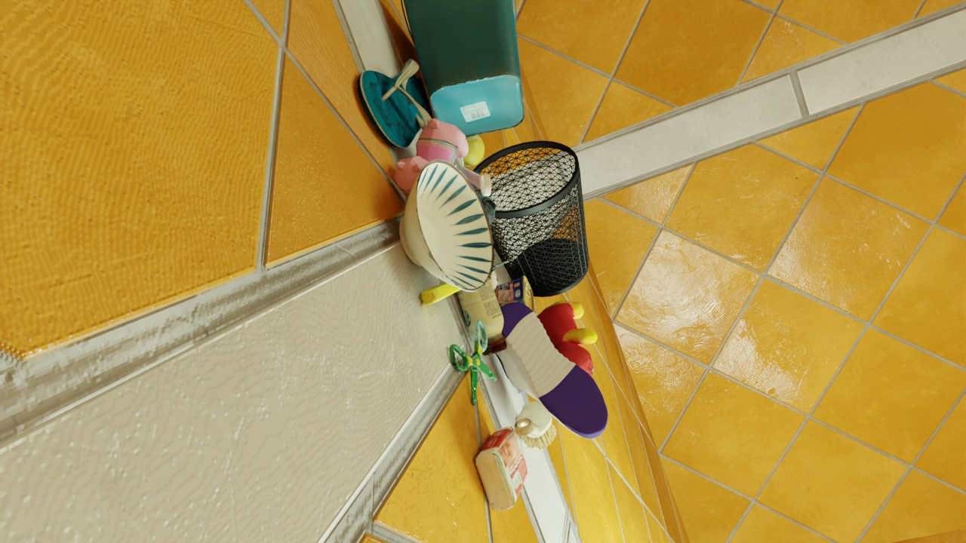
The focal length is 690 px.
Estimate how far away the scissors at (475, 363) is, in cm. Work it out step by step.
Opposite edges: (481, 321), (473, 405)
Real size across the line of sight ≈ 11.9 cm
Apparent size = √((481 - 473)² + (405 - 321)²) = 84 px
Depth = focal length × real size / apparent size = 690 × 11.9 / 84 = 97.8 cm
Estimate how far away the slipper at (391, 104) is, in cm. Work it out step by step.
Opposite edges: (382, 73), (402, 148)
Real size across the line of sight ≈ 11.6 cm
Apparent size = √((402 - 382)² + (148 - 73)²) = 78 px
Depth = focal length × real size / apparent size = 690 × 11.6 / 78 = 102.6 cm
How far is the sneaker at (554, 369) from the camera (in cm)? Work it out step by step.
Opposite edges: (501, 309), (606, 425)
Real size across the line of sight ≈ 24.9 cm
Apparent size = √((606 - 501)² + (425 - 309)²) = 156 px
Depth = focal length × real size / apparent size = 690 × 24.9 / 156 = 110.1 cm
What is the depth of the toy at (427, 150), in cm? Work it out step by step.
Opposite edges: (393, 179), (463, 132)
Real size across the line of sight ≈ 11.9 cm
Apparent size = √((463 - 393)² + (179 - 132)²) = 84 px
Depth = focal length × real size / apparent size = 690 × 11.9 / 84 = 97.8 cm
